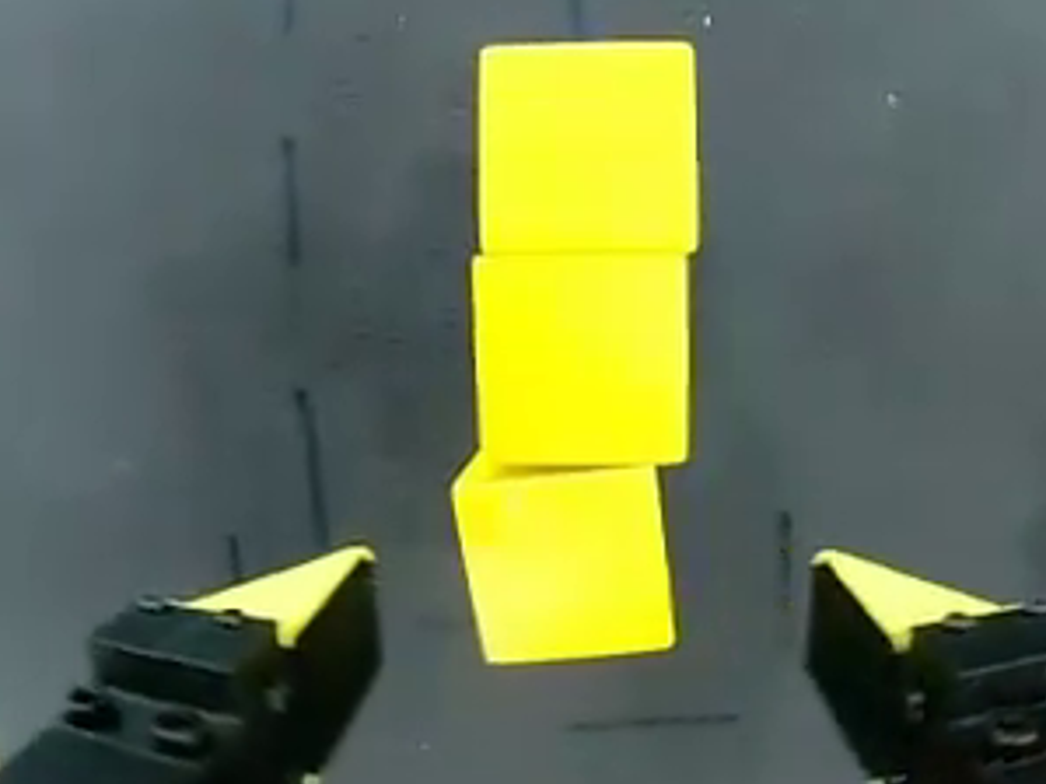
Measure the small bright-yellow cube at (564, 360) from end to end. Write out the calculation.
Physical size: about 2.9 cm
Edge pixels: (477, 360), (687, 360)
Size in the image = 687 - 477 = 210 px
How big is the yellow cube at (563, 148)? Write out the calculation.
Physical size: about 3.0 cm
Edge pixels: (481, 148), (694, 148)
Size in the image = 694 - 481 = 213 px
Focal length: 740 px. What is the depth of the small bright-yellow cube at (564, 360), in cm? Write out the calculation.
Distance = focal length * physical size / size in the image = 740 * 2.9 / 210 = 10.2 cm
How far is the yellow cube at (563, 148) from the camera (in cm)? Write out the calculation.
Distance = focal length * physical size / size in the image = 740 * 3.0 / 213 = 10.4 cm
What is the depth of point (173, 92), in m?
0.19
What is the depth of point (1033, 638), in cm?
6.6
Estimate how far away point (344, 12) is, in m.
0.19
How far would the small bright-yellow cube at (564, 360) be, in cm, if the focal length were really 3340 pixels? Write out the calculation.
Distance = focal length * physical size / size in the image = 3340 * 2.9 / 210 = 46.1 cm
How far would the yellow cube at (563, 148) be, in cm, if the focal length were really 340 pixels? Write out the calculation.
Distance = focal length * physical size / size in the image = 340 * 3.0 / 213 = 4.8 cm
